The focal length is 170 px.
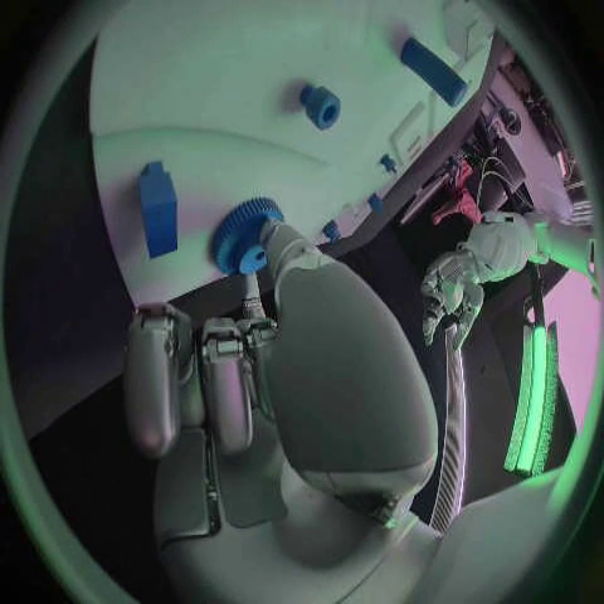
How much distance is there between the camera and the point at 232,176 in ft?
0.26

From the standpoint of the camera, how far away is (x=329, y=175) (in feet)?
0.45

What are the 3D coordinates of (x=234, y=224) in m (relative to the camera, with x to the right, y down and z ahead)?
(-0.040, -0.040, 0.100)

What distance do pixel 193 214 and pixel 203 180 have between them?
19mm

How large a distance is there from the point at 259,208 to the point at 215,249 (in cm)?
3.9

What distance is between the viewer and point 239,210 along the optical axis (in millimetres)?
100

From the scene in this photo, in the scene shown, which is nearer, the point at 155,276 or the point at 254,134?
the point at 254,134

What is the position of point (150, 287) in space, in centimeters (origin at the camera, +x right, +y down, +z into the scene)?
(-10.3, -0.8, 9.3)

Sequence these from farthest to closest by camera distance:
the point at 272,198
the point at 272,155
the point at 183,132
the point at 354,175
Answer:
the point at 354,175
the point at 272,198
the point at 272,155
the point at 183,132

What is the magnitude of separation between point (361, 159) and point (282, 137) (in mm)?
118

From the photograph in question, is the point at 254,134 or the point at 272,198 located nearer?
the point at 254,134

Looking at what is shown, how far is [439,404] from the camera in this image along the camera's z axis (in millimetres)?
1219

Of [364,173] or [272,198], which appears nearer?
[272,198]

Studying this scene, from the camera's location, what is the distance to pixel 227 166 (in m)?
0.07

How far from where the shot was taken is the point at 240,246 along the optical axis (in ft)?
0.37

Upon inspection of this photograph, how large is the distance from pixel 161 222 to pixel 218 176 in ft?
0.14

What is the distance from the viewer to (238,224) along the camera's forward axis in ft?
0.33

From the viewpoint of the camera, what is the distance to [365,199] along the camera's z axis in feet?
0.80

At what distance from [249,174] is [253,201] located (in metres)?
0.02

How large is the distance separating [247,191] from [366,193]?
204 mm

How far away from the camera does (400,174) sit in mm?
243

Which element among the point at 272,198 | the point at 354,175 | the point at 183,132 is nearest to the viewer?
the point at 183,132

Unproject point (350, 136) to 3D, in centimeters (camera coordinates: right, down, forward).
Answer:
(3.8, -9.5, 9.6)
